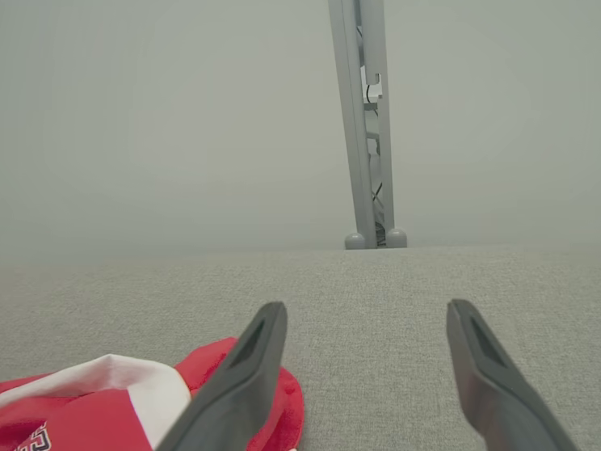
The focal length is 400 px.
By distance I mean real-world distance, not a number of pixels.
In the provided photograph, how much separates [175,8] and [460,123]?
0.454 m

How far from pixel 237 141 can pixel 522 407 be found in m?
0.683

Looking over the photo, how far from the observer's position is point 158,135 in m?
0.734

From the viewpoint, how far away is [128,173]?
0.775m

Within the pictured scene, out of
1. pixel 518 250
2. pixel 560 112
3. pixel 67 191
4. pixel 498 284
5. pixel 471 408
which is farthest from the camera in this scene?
pixel 67 191

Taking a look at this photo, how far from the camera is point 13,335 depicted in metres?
0.383

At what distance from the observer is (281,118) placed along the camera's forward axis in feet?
2.230

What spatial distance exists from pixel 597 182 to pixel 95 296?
72.9cm

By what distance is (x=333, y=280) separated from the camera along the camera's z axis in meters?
0.377

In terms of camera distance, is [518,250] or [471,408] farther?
[518,250]

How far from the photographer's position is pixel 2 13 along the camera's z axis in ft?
2.286

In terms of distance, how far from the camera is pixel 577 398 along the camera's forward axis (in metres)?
0.211

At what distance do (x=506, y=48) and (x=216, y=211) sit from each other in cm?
54.4

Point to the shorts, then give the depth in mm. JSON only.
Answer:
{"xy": [47, 440], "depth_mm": 190}

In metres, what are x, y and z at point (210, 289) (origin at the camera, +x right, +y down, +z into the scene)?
(-0.087, 0.063, 0.401)

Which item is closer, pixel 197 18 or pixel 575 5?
pixel 575 5

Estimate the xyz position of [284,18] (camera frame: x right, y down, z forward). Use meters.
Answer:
(-0.019, -0.295, 0.619)

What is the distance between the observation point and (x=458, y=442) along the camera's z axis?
0.201 meters
